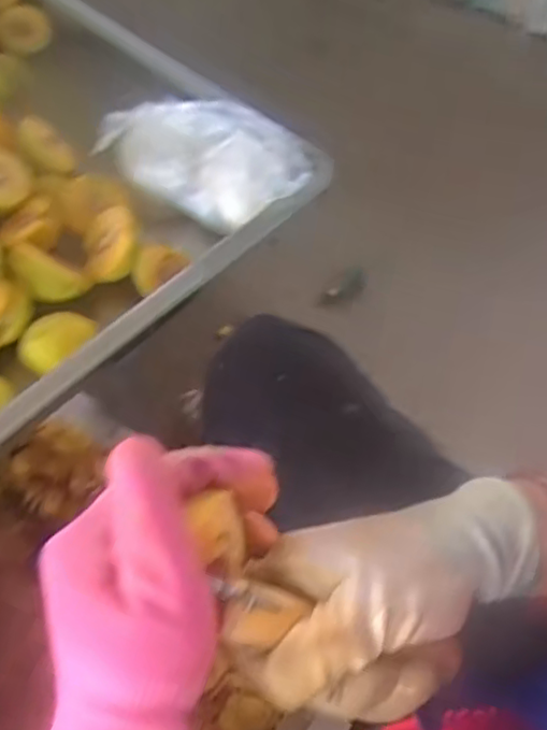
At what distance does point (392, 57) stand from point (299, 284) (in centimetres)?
59.0

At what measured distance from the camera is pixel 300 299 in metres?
1.15

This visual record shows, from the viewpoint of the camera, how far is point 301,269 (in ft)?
3.75

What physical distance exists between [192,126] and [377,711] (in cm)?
52.2

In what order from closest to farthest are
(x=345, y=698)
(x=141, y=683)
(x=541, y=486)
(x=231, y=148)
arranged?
(x=141, y=683)
(x=345, y=698)
(x=541, y=486)
(x=231, y=148)

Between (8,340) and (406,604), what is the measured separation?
0.40 m

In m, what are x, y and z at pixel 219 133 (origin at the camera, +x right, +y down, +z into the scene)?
(-0.049, -0.213, 0.638)

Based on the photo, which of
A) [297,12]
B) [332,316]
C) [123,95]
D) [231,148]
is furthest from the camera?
[297,12]

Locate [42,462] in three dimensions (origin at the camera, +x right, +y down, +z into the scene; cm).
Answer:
(-24.2, 10.2, 72.4)

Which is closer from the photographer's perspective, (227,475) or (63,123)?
(227,475)

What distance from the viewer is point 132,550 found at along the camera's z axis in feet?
0.79

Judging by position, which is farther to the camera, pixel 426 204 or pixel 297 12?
pixel 426 204

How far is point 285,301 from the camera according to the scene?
114.3cm

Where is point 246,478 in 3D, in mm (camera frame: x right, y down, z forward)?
(-11, 48, 294)

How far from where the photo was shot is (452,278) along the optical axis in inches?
68.07

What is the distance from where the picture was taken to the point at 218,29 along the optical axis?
1470 millimetres

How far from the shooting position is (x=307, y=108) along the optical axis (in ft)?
5.11

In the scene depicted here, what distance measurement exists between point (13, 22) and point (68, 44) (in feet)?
0.22

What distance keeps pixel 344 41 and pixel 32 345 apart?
1.09 metres

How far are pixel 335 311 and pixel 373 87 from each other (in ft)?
1.91

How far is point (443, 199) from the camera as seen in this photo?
5.579 ft

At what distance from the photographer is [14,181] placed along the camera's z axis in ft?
2.04

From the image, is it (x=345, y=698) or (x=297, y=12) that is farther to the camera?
(x=297, y=12)
